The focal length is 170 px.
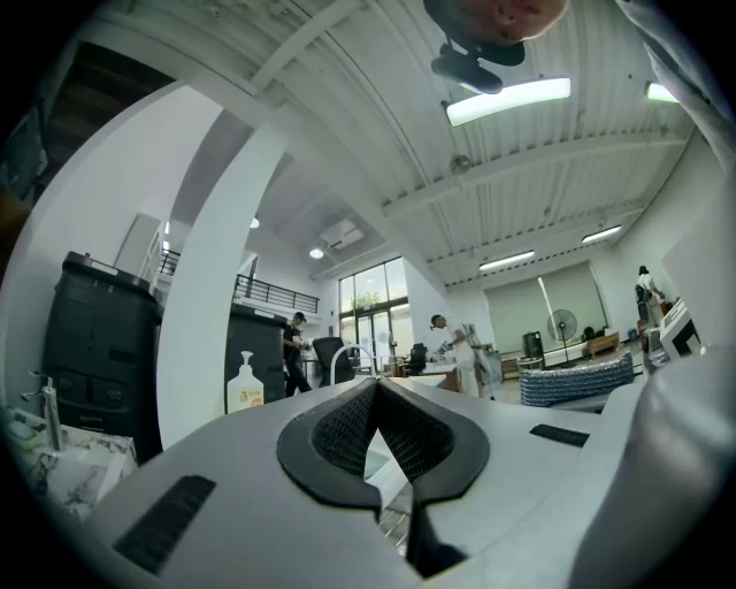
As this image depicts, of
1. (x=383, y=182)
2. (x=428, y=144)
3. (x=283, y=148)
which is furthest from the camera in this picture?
(x=383, y=182)

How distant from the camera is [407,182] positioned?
1794 mm

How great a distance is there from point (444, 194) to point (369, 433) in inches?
88.37

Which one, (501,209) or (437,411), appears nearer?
(437,411)

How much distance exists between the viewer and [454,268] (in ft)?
12.468

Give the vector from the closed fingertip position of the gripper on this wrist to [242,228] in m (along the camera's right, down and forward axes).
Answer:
(-0.545, -0.324, 0.486)

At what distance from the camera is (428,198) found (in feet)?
5.998

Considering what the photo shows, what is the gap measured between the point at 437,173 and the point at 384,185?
0.621 m

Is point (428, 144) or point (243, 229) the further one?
point (428, 144)

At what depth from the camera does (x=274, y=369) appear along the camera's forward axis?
35.43 inches

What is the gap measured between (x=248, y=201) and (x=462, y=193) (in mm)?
2226

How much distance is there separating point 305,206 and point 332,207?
73.7 cm

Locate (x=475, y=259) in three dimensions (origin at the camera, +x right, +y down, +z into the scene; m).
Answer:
(2.063, -0.690, 3.161)

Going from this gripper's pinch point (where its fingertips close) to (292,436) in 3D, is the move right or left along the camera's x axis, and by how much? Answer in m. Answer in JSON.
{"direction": "left", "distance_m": 0.036}

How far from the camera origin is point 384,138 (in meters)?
1.300

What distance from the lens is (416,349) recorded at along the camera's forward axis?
454.7cm

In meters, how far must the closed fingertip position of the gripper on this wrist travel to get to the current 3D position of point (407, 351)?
5.296

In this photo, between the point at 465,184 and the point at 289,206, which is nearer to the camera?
the point at 465,184

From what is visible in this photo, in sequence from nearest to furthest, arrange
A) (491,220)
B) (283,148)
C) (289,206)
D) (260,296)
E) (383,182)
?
(283,148), (383,182), (491,220), (289,206), (260,296)

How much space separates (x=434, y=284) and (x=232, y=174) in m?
4.159

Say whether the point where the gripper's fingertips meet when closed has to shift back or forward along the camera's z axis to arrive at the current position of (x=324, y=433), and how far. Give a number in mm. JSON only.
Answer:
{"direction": "back", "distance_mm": 50}

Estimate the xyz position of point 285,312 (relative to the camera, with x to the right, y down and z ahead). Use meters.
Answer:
(-3.136, 0.674, 5.914)

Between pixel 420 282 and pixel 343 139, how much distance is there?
4.472m

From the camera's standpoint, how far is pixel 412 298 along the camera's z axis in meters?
5.285

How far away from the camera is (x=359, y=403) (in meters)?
0.084

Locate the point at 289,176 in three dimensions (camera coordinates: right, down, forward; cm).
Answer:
(-186.4, -263.6, 326.2)

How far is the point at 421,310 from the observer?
504.8 centimetres
